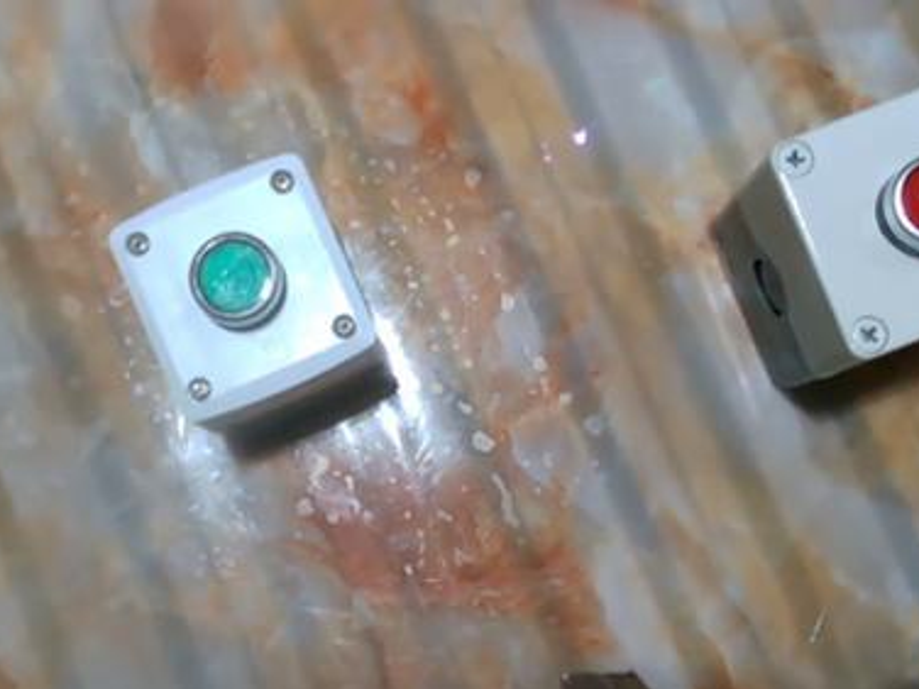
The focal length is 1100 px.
width check, the small green button seen at (245,289) vs 0.5 inches: is it wider
Yes
From where this photo was taken, how far away is the small red button seen at (905,221)? Give it in inches. Just the number.
13.3
